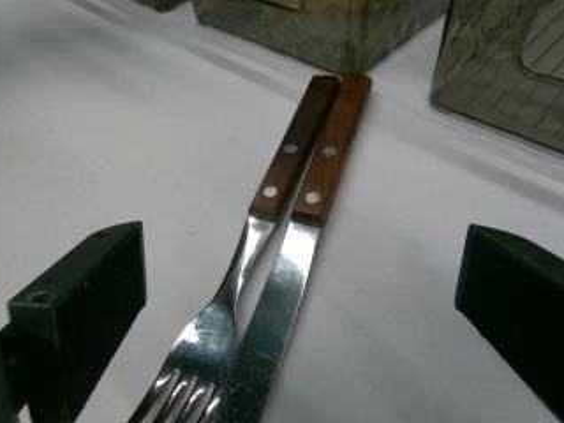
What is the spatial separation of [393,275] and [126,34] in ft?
0.900

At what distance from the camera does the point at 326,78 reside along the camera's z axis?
0.205m

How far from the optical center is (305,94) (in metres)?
0.199

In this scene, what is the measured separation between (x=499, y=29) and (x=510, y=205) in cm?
7.0

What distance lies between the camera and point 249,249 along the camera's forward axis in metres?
0.151

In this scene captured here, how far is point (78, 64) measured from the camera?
0.882ft

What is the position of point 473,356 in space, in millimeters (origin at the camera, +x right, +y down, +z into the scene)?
(59, 45, 121)

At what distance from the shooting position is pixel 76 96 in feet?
0.792

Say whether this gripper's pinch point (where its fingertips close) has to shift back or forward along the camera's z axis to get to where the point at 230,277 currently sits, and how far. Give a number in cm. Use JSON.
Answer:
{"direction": "forward", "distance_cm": 3.2}

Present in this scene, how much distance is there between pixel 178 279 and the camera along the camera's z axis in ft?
0.485

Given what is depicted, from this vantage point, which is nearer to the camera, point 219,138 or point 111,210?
point 111,210

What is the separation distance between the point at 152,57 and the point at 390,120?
0.563 ft

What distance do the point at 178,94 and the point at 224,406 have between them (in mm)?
179

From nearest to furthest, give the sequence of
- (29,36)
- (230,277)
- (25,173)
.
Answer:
(230,277)
(25,173)
(29,36)

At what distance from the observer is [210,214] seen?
16.7 cm

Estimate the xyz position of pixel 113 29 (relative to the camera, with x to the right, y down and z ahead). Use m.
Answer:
(-0.136, -0.147, 0.301)

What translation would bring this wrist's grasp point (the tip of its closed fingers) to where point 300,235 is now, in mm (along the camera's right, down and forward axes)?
(4, 3, 38)

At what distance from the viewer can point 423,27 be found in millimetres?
245

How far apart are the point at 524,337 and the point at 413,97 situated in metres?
0.155

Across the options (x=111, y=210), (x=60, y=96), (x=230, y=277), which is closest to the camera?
(x=230, y=277)

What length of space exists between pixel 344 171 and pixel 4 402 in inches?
6.00

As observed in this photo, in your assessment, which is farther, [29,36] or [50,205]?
[29,36]

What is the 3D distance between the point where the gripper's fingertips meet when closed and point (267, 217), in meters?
0.044

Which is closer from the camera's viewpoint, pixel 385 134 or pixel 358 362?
pixel 358 362

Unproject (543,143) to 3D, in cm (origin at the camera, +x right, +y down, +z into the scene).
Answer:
(11.4, -3.0, 17.2)

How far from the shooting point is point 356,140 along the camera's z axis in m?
0.189

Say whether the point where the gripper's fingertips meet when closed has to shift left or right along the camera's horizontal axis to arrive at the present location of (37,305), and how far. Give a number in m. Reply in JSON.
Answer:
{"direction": "left", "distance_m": 0.040}
